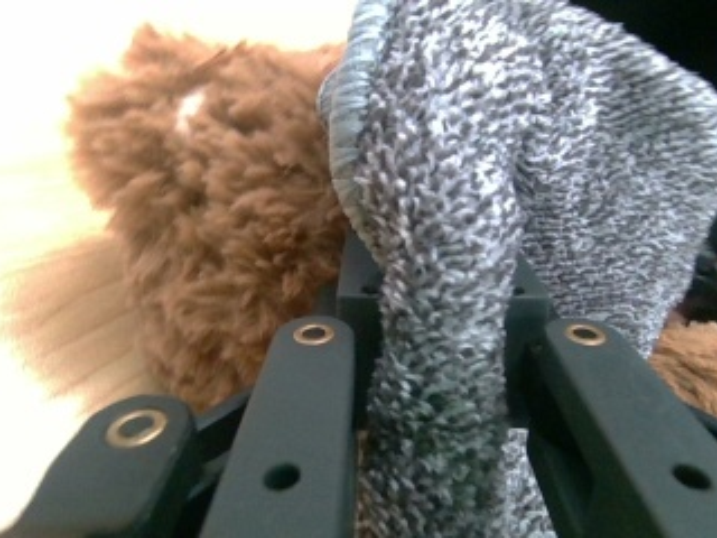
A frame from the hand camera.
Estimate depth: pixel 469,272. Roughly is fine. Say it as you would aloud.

eight centimetres

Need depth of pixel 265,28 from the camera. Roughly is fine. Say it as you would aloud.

twenty-nine centimetres

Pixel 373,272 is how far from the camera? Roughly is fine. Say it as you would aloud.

nine centimetres

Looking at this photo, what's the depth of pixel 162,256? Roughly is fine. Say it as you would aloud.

twelve centimetres

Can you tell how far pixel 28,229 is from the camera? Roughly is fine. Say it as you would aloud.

fifteen centimetres

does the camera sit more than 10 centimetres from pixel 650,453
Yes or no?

no

